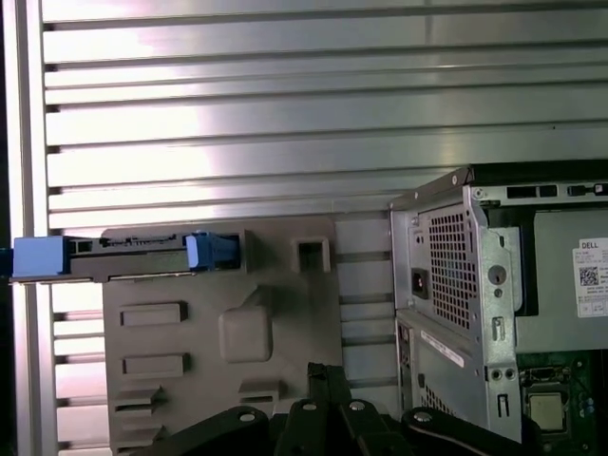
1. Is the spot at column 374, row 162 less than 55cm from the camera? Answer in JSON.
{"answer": true}
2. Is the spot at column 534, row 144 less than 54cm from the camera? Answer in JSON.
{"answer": true}
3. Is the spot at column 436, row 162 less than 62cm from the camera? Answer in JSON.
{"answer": true}
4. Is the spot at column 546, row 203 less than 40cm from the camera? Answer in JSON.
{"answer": true}
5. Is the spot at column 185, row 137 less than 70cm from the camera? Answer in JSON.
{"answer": true}
